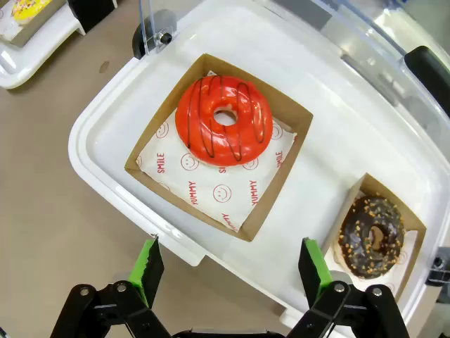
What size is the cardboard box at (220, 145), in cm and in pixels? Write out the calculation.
Actual size ~ 14.7 cm
Edge pixels: (184, 210), (258, 79)
Size in pixels = sqrt((258 - 184)**2 + (210 - 79)**2) = 150 px
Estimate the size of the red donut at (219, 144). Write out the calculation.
Actual size ~ 8.9 cm
Edge pixels: (176, 120), (272, 120)
Size in pixels = 272 - 176 = 96 px
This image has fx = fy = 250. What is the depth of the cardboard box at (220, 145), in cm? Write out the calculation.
Depth = focal length * actual size / size in pixels = 250 * 14.7 / 150 = 24.5 cm
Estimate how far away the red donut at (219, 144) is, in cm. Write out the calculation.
Depth = focal length * actual size / size in pixels = 250 * 8.9 / 96 = 23.2 cm
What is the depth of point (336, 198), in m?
0.263
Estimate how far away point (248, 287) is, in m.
0.240
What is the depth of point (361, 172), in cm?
27.3
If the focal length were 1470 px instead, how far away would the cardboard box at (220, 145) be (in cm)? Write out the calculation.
Depth = focal length * actual size / size in pixels = 1470 * 14.7 / 150 = 144.1 cm
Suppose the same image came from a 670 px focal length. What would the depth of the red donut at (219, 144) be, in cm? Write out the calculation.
Depth = focal length * actual size / size in pixels = 670 * 8.9 / 96 = 62.1 cm
